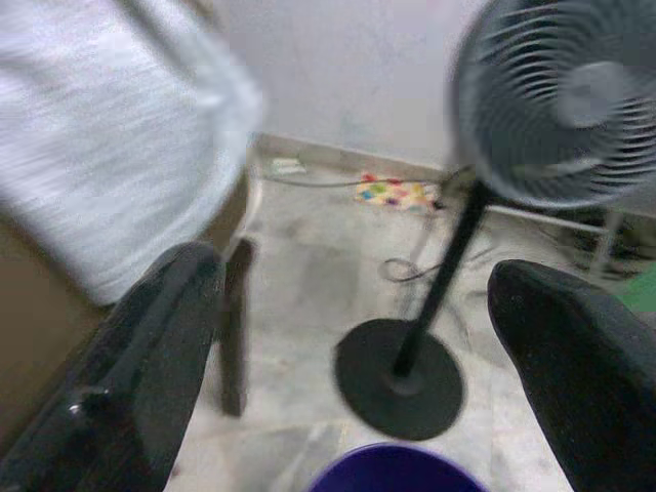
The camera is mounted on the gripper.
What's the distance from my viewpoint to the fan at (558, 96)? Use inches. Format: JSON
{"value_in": 16.9}
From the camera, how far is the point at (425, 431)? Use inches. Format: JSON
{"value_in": 32.5}
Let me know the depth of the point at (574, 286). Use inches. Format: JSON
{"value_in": 3.1}
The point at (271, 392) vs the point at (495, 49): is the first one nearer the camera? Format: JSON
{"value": false}
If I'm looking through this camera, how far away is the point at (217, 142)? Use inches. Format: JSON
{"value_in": 10.5}
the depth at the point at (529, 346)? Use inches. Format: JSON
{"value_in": 3.3}
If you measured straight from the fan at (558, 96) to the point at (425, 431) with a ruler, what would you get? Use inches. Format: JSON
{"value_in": 25.8}
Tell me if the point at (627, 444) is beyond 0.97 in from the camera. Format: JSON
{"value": true}
